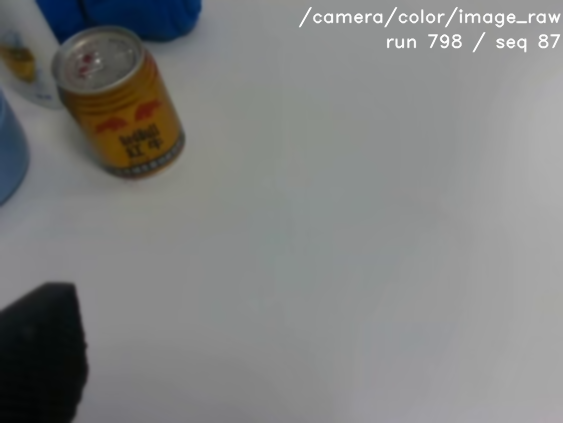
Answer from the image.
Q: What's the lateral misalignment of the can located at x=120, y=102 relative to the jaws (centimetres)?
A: left by 13.1 centimeters
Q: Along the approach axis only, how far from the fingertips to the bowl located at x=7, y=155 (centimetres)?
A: 32.8 centimeters
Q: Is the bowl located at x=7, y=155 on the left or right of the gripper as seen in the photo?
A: left
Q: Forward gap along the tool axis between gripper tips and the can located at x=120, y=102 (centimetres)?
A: 30.3 centimeters
